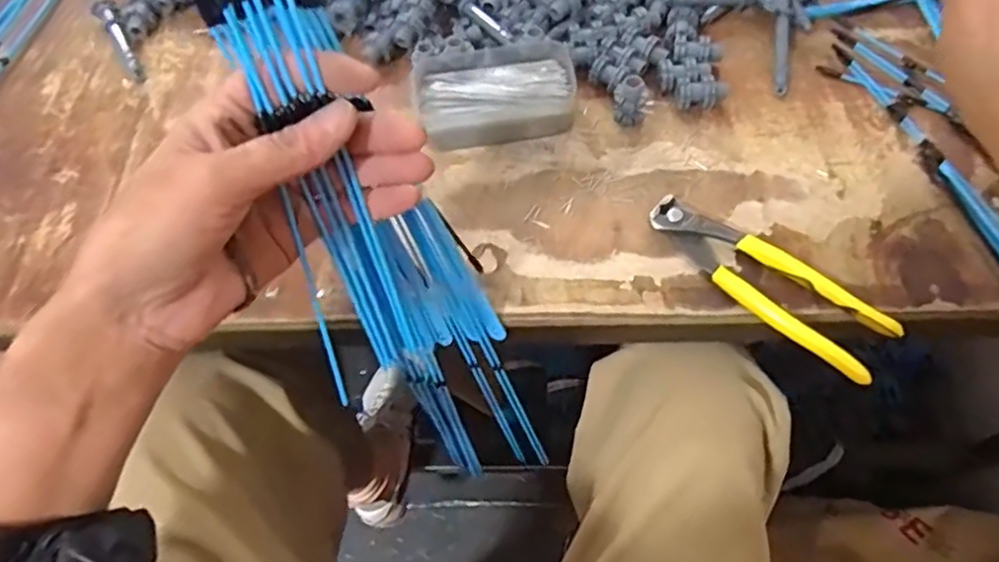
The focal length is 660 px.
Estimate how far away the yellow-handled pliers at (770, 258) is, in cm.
42.6
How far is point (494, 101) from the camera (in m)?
0.493
